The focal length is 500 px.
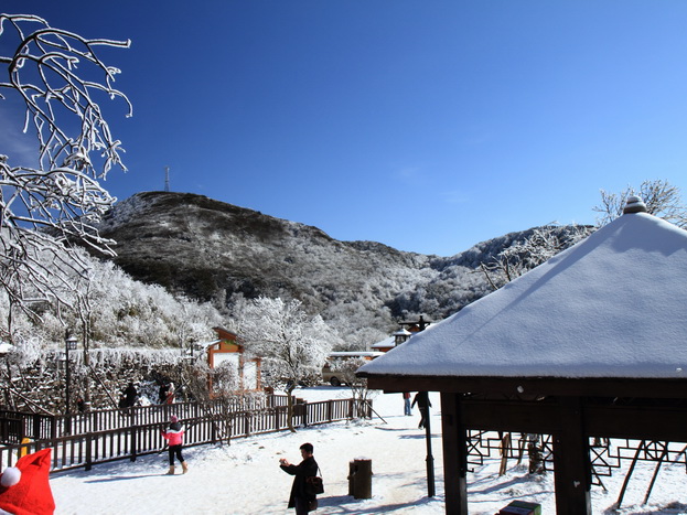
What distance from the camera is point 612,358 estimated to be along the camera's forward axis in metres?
3.82

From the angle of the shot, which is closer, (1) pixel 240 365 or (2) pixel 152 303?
(1) pixel 240 365

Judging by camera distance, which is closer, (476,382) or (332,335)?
(476,382)

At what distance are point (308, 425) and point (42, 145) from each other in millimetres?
15223

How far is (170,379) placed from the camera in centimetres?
2327

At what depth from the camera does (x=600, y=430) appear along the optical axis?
14.3ft

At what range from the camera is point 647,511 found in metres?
7.59

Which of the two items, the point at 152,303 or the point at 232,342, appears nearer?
the point at 232,342

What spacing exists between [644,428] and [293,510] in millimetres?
6463

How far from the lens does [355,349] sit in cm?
4383

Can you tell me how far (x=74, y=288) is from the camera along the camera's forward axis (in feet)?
14.9

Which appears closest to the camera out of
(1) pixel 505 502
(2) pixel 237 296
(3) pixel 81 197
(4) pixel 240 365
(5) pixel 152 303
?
(3) pixel 81 197

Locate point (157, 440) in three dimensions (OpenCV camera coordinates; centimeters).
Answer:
(-517, 508, 1386)

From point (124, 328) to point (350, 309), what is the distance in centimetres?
4618

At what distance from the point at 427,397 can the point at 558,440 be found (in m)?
5.71

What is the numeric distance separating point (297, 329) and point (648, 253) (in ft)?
73.0

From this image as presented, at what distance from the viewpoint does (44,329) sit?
2212 cm

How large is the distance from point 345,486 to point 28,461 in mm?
7908

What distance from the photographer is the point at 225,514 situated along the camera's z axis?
857 cm

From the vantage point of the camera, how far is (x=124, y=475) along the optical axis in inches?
445

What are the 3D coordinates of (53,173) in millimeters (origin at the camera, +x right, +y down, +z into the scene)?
(-2260, -652, 3902)

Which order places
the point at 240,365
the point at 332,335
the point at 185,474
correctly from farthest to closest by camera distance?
the point at 332,335, the point at 240,365, the point at 185,474

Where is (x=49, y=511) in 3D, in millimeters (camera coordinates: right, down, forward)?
(-1925, 1659, 3273)
